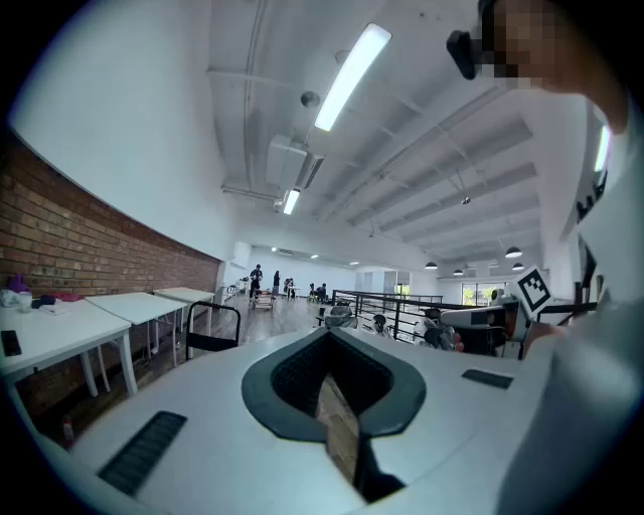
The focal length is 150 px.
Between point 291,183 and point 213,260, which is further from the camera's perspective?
point 213,260

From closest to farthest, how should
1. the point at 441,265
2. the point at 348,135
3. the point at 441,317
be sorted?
the point at 441,317
the point at 348,135
the point at 441,265

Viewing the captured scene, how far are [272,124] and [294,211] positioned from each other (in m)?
3.160

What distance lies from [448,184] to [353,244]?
3374 millimetres

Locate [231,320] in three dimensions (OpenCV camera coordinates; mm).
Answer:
(-2161, 1527, 3097)

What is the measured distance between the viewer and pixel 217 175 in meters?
2.234

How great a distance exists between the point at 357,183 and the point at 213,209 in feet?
9.889

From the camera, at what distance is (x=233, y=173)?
2.667 m

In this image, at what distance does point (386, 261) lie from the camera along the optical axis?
5572mm

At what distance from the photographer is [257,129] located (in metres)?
1.848

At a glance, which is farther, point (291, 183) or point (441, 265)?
point (441, 265)

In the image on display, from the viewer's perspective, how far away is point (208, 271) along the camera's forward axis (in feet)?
10.129

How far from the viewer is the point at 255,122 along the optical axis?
1.715 meters

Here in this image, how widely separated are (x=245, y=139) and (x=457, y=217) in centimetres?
596.6

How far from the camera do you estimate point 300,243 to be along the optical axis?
4817mm

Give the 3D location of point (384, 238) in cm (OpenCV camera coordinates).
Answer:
(235.1, -64.2, 566.1)

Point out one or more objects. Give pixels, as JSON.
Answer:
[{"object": "ceiling lights", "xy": [350, 75]}]

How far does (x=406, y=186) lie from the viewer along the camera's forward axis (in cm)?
313.2
